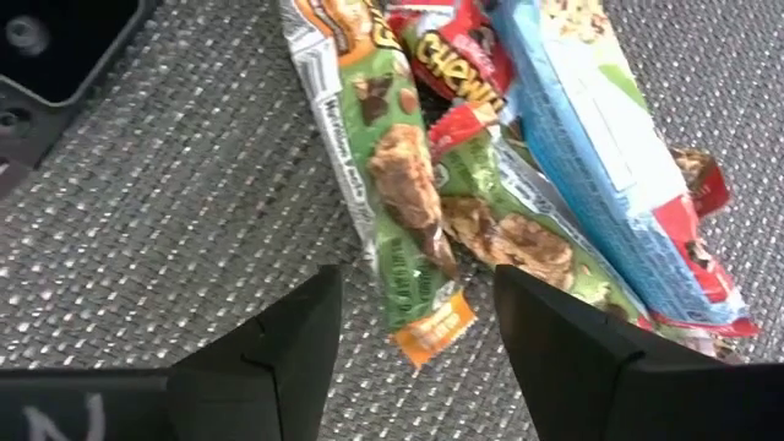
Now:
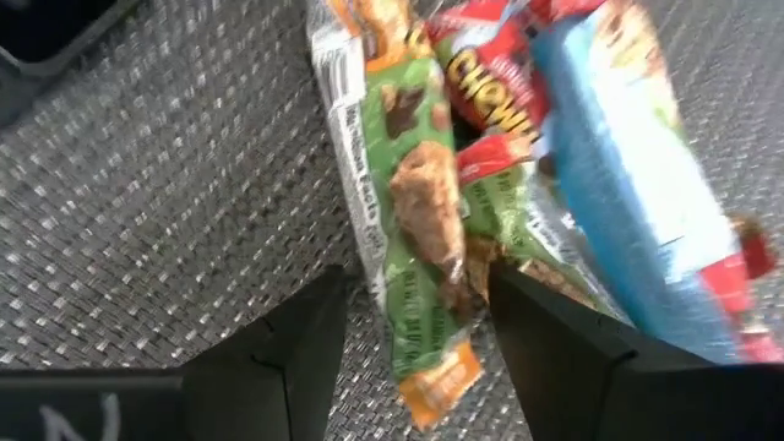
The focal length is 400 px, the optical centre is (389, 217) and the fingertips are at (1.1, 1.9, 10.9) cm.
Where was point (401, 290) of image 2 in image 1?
[389, 255]
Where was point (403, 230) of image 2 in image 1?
[386, 204]
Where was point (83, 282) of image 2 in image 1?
[129, 277]
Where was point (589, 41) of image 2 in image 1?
[537, 13]
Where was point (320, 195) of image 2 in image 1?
[315, 180]
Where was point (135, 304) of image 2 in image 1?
[173, 291]
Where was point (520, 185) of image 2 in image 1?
[490, 147]
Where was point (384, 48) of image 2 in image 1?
[352, 43]
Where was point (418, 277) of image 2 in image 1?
[403, 242]
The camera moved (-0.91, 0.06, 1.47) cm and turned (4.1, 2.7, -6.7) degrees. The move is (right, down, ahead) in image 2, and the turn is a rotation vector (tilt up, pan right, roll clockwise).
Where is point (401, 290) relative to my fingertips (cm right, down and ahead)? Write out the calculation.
In image 1: (389, 255)
Lens distortion: small
Without the rotation = (389, 255) rotated by (-4.1, -2.7, 6.7) degrees = (364, 283)
Parallax in x = 364 - 401 = -37 px
Pixels from centre = 364 - 389 = -25 px
Depth = (focal length * move right - pixels from centre * move ahead) / parallax = (400 * (-0.91) - (-25) * 1.47) / (-37) = (-364 - (-36.75)) / (-37) = -327.25 / (-37) = 8.8 cm
Right of the camera = (x - centre x) * depth / focal length = (401 - 389) * 8.8 / 400 = 0.3 cm
Down from the camera = (y - centre y) * depth / focal length = (290 - 217) * 8.8 / 400 = 1.6 cm
Offset = (right, down, depth) - fingertips = (0.3, 1.6, 8.8) - (1.1, 1.9, 10.9) = (-0.8, -0.3, -2.1) cm
Between the fingers? yes
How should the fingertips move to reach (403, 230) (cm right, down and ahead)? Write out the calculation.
In image 1: (386, 204)
Lens distortion: small
Without the rotation = (386, 204) rotated by (-4.1, -2.7, 6.7) degrees = (367, 231)
Parallax in x = 367 - 403 = -36 px
Pixels from centre = 367 - 389 = -22 px
Depth = (focal length * move right - pixels from centre * move ahead) / parallax = (400 * (-0.91) - (-22) * 1.47) / (-36) = (-364 - (-32.34)) / (-36) = -331.66 / (-36) = 9.2 cm
Right of the camera = (x - centre x) * depth / focal length = (403 - 389) * 9.2 / 400 = 0.3 cm
Down from the camera = (y - centre y) * depth / focal length = (230 - 217) * 9.2 / 400 = 0.3 cm
Offset = (right, down, depth) - fingertips = (0.3, 0.3, 9.2) - (1.1, 1.9, 10.9) = (-0.8, -1.6, -1.7) cm
Between the fingers? no
